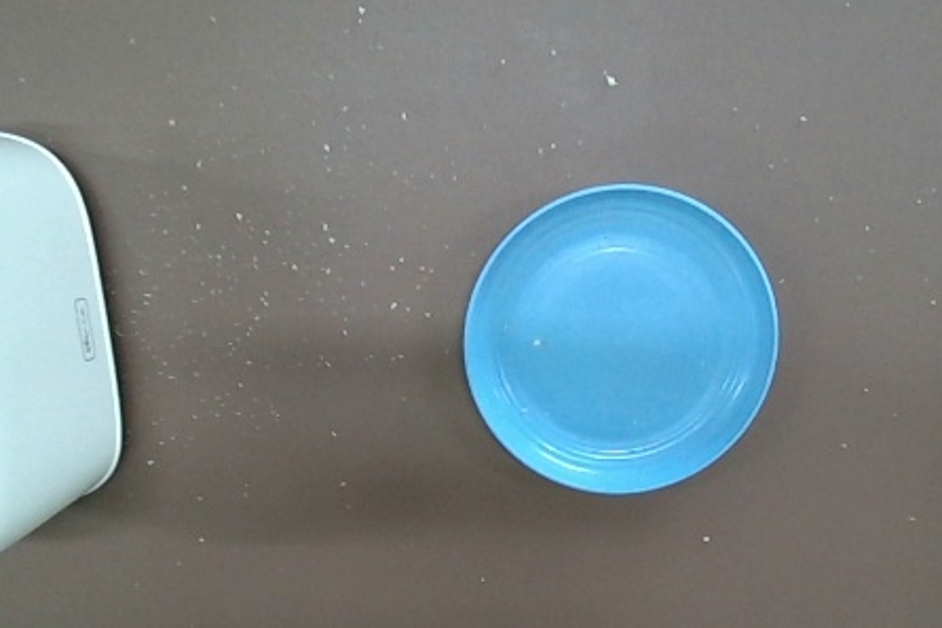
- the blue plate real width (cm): 20
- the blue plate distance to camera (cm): 53
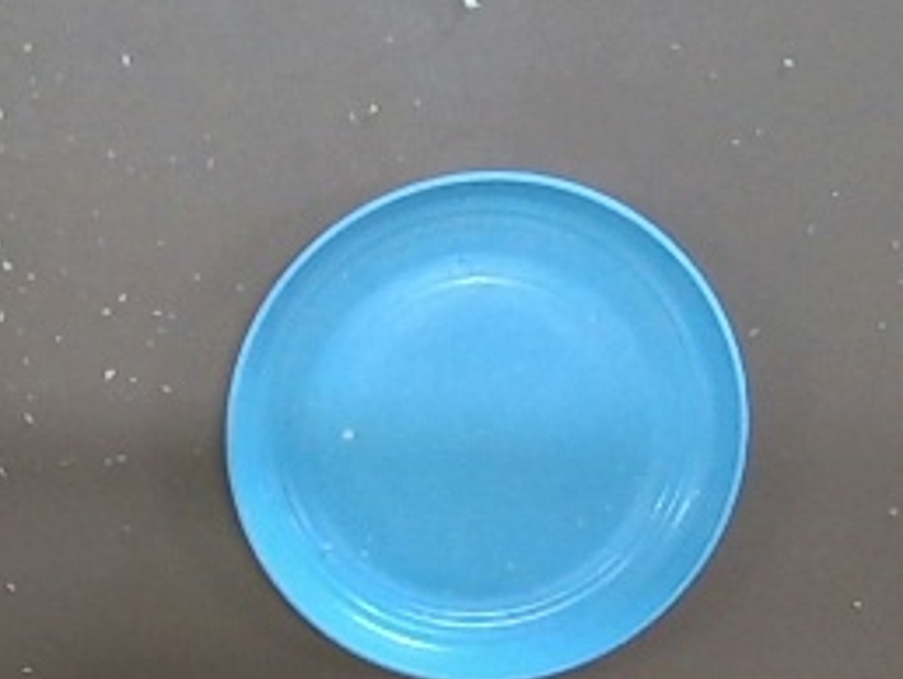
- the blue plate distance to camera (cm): 53
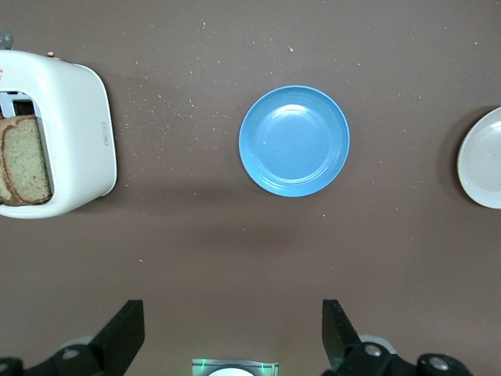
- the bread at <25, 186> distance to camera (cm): 37
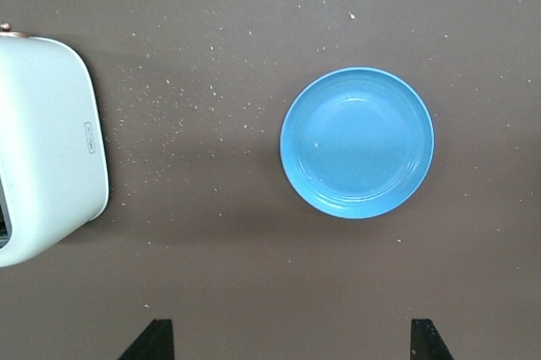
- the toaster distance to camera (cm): 39
